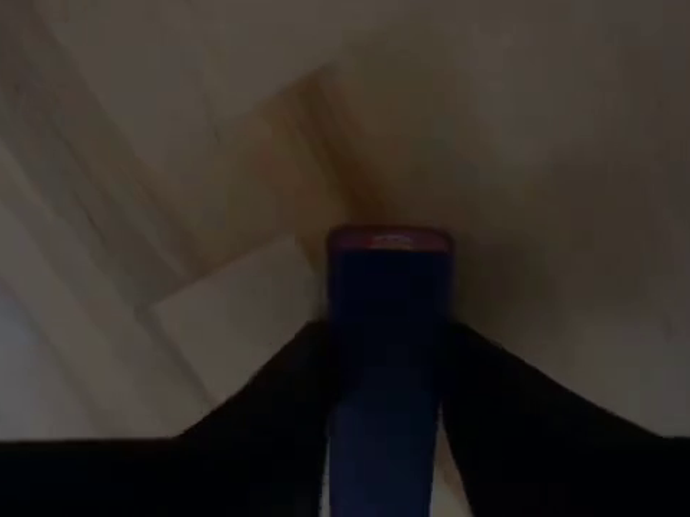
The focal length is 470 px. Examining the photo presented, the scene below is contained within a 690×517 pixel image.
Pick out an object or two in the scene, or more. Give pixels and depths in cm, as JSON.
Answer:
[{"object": "purple block", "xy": [387, 338], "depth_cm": 8.8}]

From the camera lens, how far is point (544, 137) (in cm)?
8.0

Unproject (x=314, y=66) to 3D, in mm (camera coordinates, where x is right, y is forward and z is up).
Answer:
(-5, 79, 32)

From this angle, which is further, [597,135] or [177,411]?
[177,411]

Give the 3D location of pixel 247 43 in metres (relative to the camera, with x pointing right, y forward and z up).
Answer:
(-0.016, 0.078, 0.036)

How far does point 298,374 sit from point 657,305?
7.1 centimetres

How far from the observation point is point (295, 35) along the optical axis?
0.077 m

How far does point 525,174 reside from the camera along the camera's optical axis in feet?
0.272

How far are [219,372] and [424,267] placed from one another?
0.171 ft

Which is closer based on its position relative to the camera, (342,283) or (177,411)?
(342,283)

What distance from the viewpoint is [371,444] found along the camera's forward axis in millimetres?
96

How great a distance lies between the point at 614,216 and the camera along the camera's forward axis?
0.277 ft

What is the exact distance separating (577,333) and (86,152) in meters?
0.102

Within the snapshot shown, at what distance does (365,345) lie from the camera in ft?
0.291

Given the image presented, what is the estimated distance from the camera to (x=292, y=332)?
0.321ft

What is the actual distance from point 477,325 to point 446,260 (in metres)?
0.019

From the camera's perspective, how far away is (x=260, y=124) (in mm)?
83
